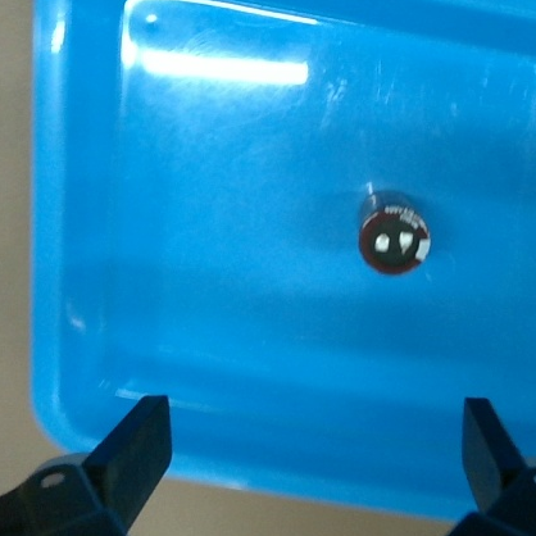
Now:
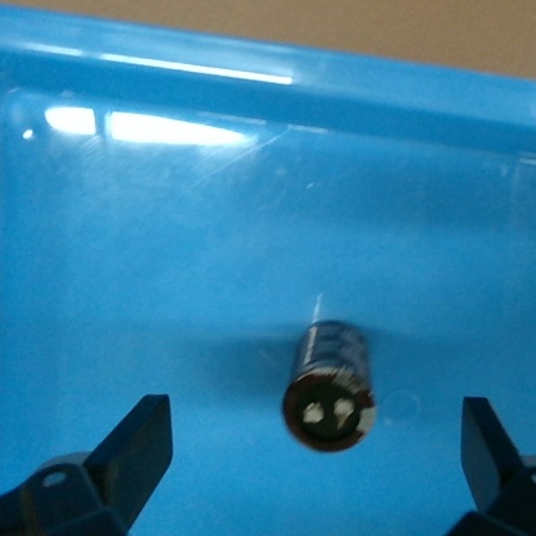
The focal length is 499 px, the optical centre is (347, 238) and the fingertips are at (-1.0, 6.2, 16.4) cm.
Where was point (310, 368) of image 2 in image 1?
[382, 209]
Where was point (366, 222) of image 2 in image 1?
[419, 110]
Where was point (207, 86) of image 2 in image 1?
out of view
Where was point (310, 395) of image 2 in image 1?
[381, 229]
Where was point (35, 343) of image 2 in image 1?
[146, 203]
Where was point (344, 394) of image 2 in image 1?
[408, 228]
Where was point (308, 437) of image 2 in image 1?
[377, 264]
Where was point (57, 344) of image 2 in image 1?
[164, 204]
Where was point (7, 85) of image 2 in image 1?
out of view
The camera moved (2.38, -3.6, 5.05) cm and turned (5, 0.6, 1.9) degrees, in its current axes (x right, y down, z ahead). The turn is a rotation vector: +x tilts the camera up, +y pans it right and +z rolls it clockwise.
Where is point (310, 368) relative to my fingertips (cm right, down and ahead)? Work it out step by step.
Match in image 1: (382, 209)
Lens distortion: small
Corrected for the turn = (382, 209) rotated by (-5, -0.6, -1.9) degrees = (376, 252)
Disparity in y = 252 - 368 = -116 px
Pixels from centre = 252 - 238 = 14 px
Depth = (focal length * move down - pixels from centre * move ahead) / disparity = (499 * (-3.6) - 14 * 5.05) / (-116) = (-1796.4 - 70.7) / (-116) = -1867.1 / (-116) = 16.1 cm
Right of the camera = (x - centre x) * depth / focal length = (310 - 347) * 16.1 / 499 = -1.2 cm
Down from the camera = (y - centre y) * depth / focal length = (368 - 238) * 16.1 / 499 = 4.2 cm
From the fingertips = (right, down, depth) - fingertips = (-1.2, 4.2, 16.1) - (-1.0, 6.2, 16.4) = (-0.2, -2.0, -0.3) cm
Would the fingertips close on that exact spot? no
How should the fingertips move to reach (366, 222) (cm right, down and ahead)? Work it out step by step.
Match in image 1: (419, 110)
Lens distortion: small
Corrected for the turn = (419, 110) rotated by (-5, -0.6, -1.9) degrees = (409, 153)
Disparity in y = 153 - 222 = -69 px
Pixels from centre = 153 - 238 = -85 px
Depth = (focal length * move down - pixels from centre * move ahead) / disparity = (499 * (-3.6) - (-85) * 5.05) / (-69) = (-1796.4 - (-429.25)) / (-69) = -1367.15 / (-69) = 19.8 cm
Right of the camera = (x - centre x) * depth / focal length = (366 - 347) * 19.8 / 499 = 0.8 cm
Down from the camera = (y - centre y) * depth / focal length = (222 - 238) * 19.8 / 499 = -0.6 cm
From the fingertips = (right, down, depth) - fingertips = (0.8, -0.6, 19.8) - (-1.0, 6.2, 16.4) = (1.8, -6.8, 3.4) cm
Would the fingertips close on that exact spot? no
